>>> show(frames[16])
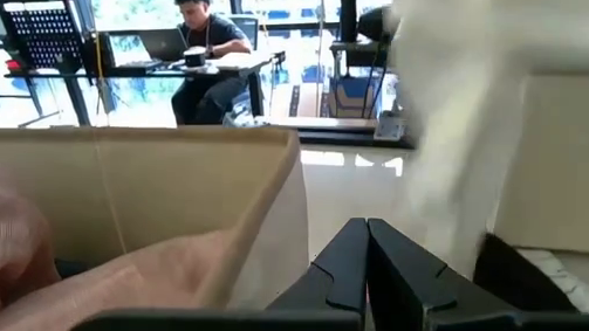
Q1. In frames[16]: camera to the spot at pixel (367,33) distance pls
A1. 1.082m

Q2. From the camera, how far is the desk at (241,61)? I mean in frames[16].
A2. 2.216m

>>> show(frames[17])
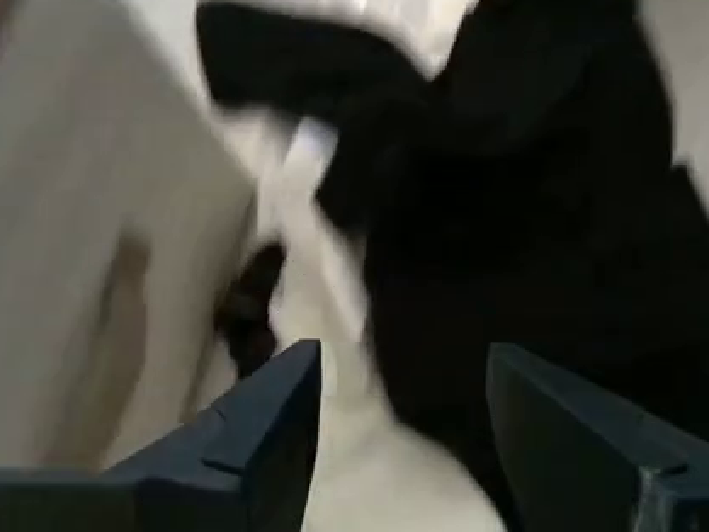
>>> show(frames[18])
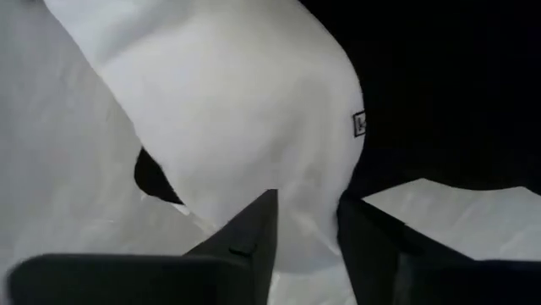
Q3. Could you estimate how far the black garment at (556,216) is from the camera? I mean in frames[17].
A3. 0.268m

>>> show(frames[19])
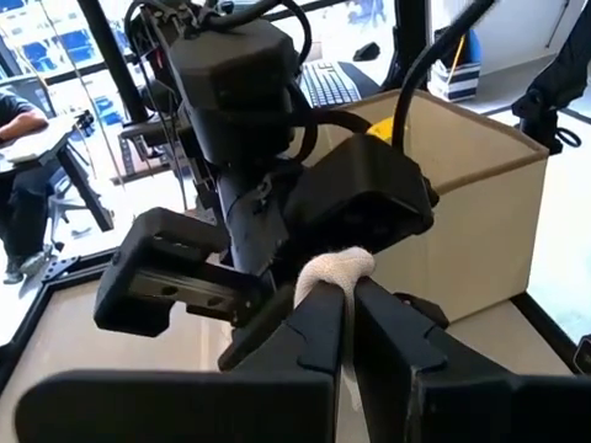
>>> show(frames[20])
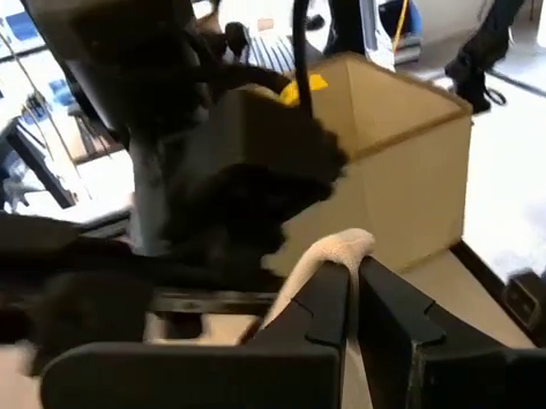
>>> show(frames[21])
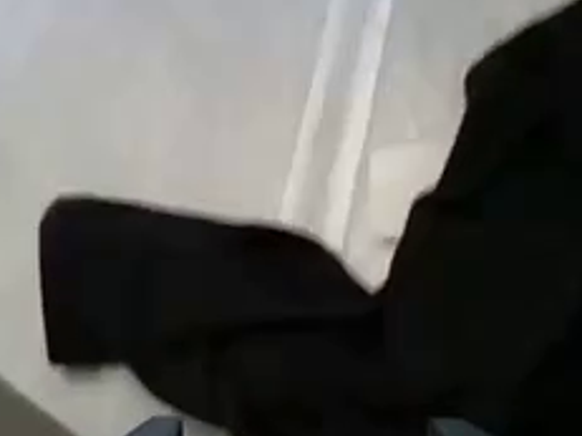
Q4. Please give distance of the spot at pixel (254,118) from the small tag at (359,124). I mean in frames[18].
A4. 0.045m

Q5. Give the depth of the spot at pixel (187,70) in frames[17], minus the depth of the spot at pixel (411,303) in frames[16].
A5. 0.310m

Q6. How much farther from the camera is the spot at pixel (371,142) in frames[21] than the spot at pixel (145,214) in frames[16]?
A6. 0.122m

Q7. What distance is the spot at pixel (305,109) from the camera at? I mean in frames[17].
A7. 0.312m

